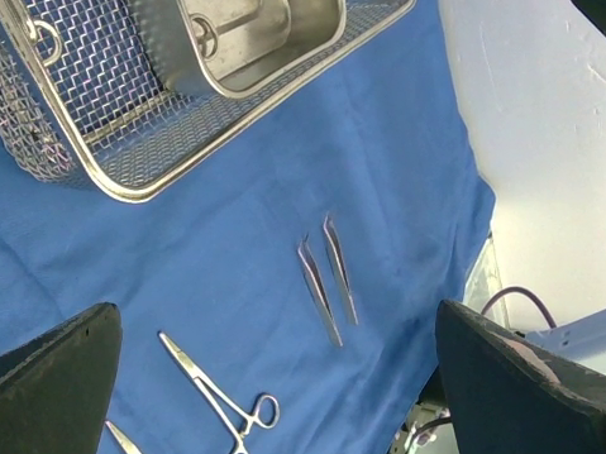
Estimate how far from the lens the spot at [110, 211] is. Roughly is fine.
Roughly 0.29 m.
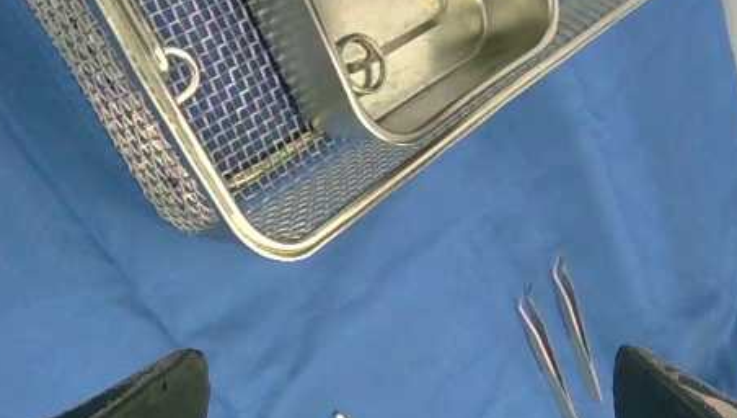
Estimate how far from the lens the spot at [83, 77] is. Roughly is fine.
Roughly 0.25 m.
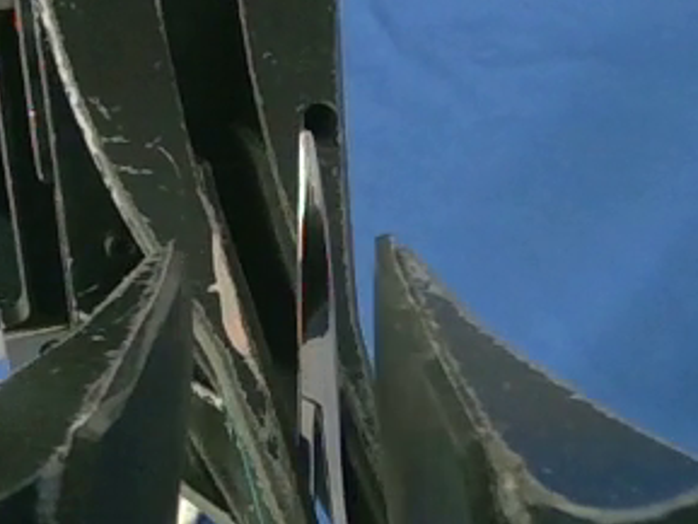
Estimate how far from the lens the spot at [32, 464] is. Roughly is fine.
Roughly 0.07 m.
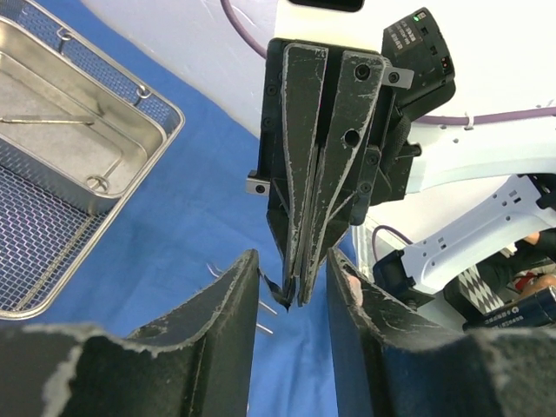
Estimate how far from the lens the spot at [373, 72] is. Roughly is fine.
Roughly 0.18 m.
